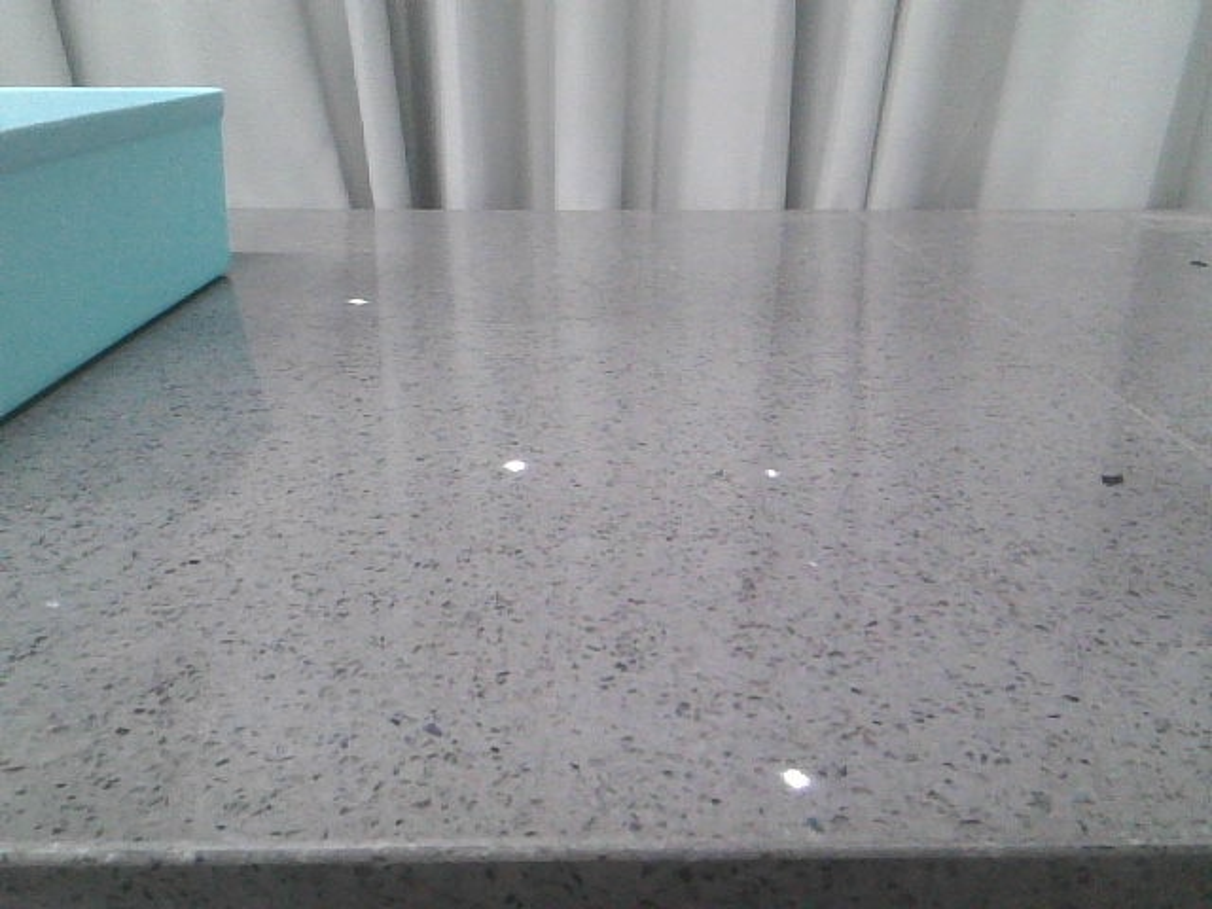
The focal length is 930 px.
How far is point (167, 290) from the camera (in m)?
0.469
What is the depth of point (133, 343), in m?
0.433
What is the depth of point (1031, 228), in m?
0.789
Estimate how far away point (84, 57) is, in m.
0.734
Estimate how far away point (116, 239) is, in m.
0.418
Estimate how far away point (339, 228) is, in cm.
75.6
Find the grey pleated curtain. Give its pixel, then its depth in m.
(334, 105), 0.788 m
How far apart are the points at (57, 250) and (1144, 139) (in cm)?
76.2
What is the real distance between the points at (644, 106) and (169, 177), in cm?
45.2
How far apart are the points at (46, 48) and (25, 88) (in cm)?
3.4
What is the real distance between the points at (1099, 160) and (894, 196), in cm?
17.1
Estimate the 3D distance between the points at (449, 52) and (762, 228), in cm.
28.0
